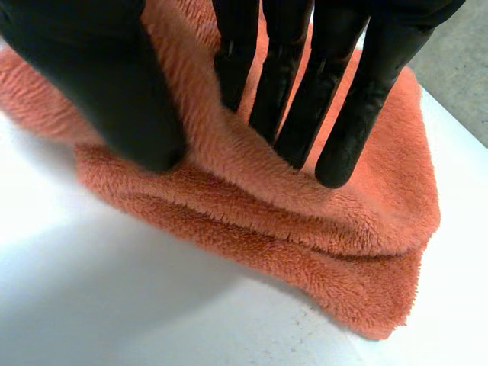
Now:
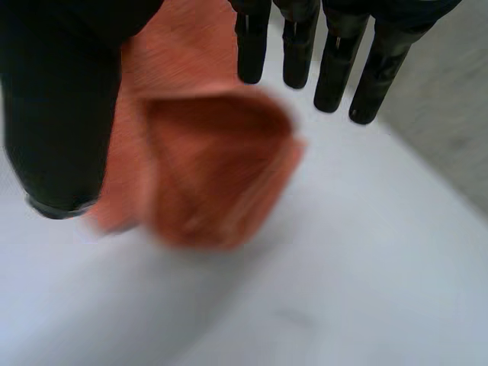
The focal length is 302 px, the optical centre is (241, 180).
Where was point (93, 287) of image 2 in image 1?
[52, 146]
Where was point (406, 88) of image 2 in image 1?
[455, 38]
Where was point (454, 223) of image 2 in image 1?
out of view
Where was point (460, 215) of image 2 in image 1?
out of view
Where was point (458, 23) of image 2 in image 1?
out of view
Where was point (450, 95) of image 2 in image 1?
out of view
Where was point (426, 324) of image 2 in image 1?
out of view
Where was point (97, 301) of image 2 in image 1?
[55, 163]
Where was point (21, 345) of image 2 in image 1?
out of view
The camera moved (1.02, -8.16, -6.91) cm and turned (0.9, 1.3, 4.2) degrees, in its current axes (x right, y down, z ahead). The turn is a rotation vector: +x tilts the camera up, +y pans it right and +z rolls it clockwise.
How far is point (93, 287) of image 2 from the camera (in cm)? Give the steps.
In image 1: (52, 146)
Lens distortion: small
With the camera's turn undone = (52, 146) rotated by (-0.9, -1.3, -4.2) degrees = (41, 165)
Shift in y = 165 - 287 = -122 px
Pixels from centre = 165 - 180 = -15 px
Depth = (focal length × move down - pixels from centre × move ahead) / shift = (302 × (-8.16) - (-15) × (-6.91)) / (-122) = (-2464.32 - 103.65) / (-122) = -2567.97 / (-122) = 21.0 cm
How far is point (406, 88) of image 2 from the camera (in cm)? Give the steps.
In image 1: (455, 38)
Lens distortion: small
With the camera's turn undone = (455, 38) rotated by (-0.9, -1.3, -4.2) degrees = (433, 31)
Shift in y = 31 - 88 = -57 px
Pixels from centre = 31 - 180 = -149 px
Depth = (focal length × move down - pixels from centre × move ahead) / shift = (302 × (-8.16) - (-149) × (-6.91)) / (-57) = (-2464.32 - 1029.59) / (-57) = -3493.91 / (-57) = 61.3 cm
